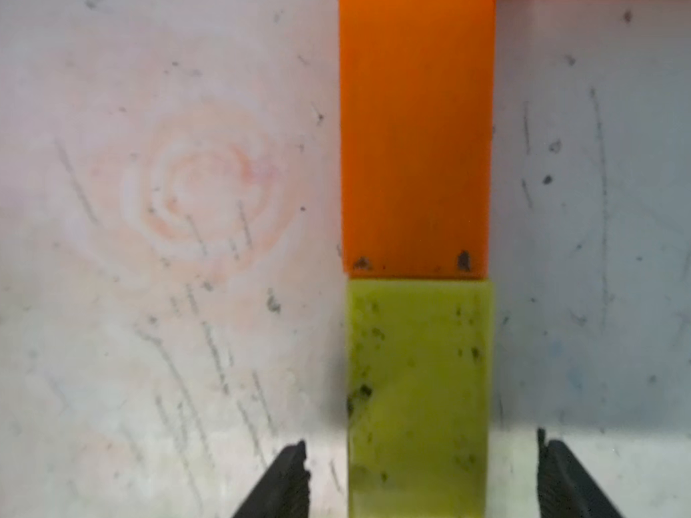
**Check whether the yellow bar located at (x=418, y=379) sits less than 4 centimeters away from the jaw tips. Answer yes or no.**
yes

